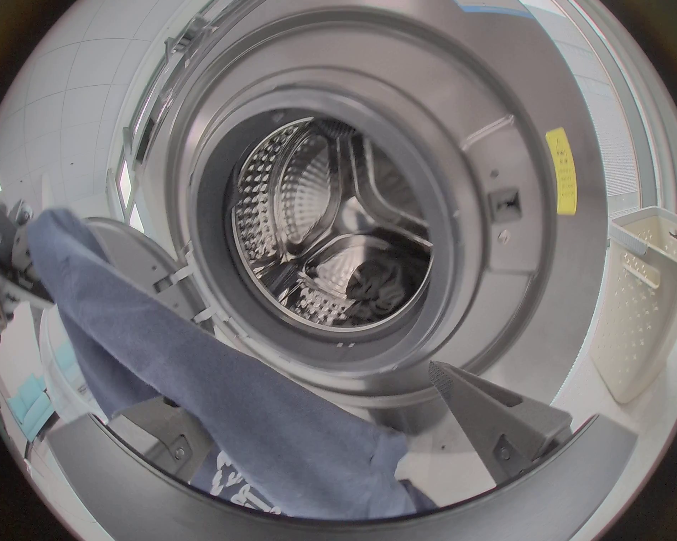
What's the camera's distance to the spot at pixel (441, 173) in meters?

0.097 m

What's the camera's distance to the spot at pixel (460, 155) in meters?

0.090 m

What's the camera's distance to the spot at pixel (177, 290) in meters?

0.226 m

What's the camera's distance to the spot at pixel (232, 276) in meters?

0.275 m

